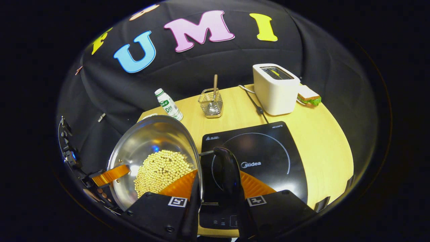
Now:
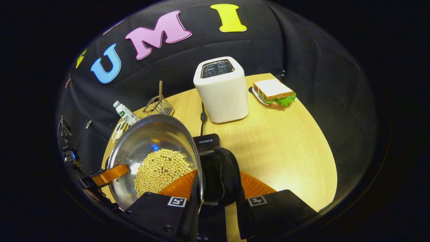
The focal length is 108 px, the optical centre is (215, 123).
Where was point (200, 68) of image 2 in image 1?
[259, 69]
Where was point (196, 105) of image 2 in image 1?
[245, 100]
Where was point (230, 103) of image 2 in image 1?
[289, 100]
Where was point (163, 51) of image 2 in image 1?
[204, 48]
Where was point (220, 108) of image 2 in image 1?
[281, 103]
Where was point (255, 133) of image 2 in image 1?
[301, 123]
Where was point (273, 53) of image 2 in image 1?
[295, 62]
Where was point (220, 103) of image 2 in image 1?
[283, 99]
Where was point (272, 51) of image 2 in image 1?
[294, 60]
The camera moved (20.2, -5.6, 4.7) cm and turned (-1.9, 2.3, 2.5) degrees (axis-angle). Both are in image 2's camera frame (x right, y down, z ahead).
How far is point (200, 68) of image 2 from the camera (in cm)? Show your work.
Same point in image 1: (259, 69)
Lens distortion: too large to triangulate
Depth ≈ 30.4 cm
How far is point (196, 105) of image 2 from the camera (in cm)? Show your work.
Same point in image 1: (245, 100)
Lens distortion: too large to triangulate
Depth ≈ 44.4 cm
